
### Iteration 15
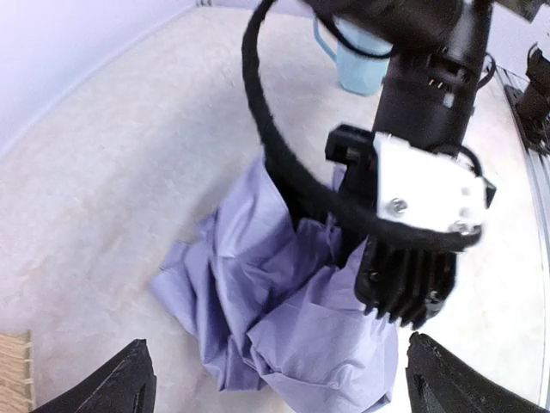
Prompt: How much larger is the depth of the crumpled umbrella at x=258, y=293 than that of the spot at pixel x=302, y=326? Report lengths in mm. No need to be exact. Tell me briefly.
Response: The gap is 45 mm.


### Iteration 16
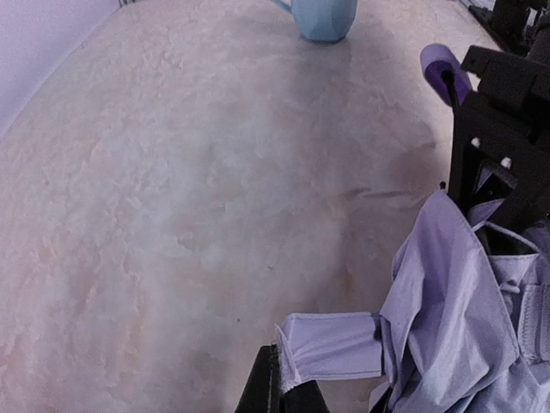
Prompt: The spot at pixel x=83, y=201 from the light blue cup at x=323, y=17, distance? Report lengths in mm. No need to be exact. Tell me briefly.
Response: They're about 301 mm apart.

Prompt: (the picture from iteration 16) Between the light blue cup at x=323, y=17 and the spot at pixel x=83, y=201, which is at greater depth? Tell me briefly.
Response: The light blue cup at x=323, y=17, it's more distant.

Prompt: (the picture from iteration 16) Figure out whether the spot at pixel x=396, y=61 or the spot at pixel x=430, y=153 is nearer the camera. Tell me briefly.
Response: the spot at pixel x=430, y=153

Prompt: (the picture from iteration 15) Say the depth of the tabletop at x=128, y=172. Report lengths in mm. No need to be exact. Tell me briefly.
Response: Maybe 298 mm.

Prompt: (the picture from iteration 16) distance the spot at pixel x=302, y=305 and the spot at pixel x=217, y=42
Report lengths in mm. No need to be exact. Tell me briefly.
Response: Estimated: 329 mm.

